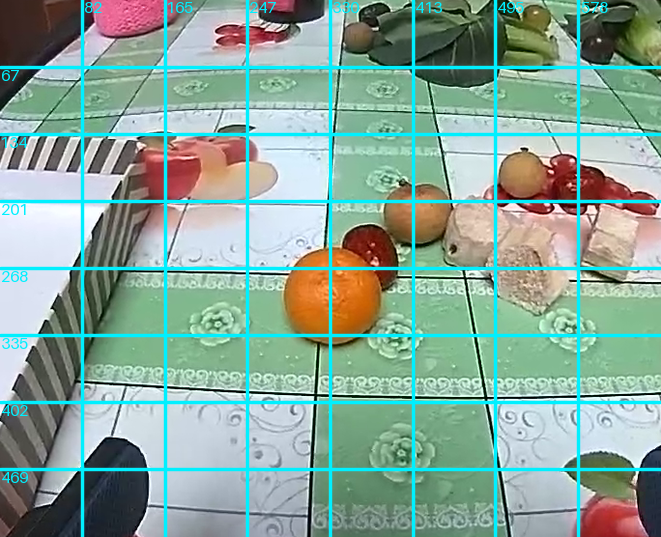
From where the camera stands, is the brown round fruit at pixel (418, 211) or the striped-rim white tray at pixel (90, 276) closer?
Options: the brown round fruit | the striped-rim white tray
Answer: the striped-rim white tray
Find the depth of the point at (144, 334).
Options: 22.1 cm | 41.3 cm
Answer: 22.1 cm
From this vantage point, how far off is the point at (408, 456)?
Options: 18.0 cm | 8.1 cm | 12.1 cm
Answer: 18.0 cm
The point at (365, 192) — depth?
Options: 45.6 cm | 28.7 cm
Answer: 28.7 cm
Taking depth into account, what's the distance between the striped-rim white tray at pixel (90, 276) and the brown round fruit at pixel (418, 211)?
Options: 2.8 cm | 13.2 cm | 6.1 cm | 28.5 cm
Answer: 13.2 cm
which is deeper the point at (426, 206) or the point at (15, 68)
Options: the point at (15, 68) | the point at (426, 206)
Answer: the point at (15, 68)
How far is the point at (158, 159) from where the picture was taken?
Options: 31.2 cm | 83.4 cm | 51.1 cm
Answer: 31.2 cm
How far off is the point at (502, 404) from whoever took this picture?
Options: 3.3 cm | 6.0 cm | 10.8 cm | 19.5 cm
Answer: 19.5 cm
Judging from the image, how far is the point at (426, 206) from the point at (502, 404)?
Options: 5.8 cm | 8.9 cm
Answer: 8.9 cm
